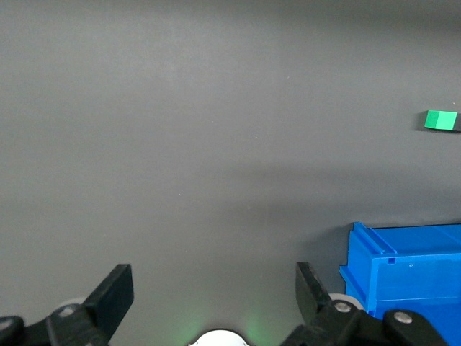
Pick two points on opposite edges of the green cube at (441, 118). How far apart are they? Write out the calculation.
True size ≈ 3.5 cm
Edge pixels: (440, 129), (442, 111)
Size in pixels = √((442 − 440)² + (129 − 111)²) = 18 px
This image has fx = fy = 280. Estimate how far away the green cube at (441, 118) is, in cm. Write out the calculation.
Depth = focal length × true size ÷ size in pixels = 280 × 3.5 ÷ 18 = 54.4 cm
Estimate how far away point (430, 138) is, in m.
0.598
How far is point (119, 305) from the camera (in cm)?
13.4
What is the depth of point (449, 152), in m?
0.606
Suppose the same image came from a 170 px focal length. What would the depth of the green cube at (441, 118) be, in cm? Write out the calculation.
Depth = focal length × true size ÷ size in pixels = 170 × 3.5 ÷ 18 = 33.1 cm
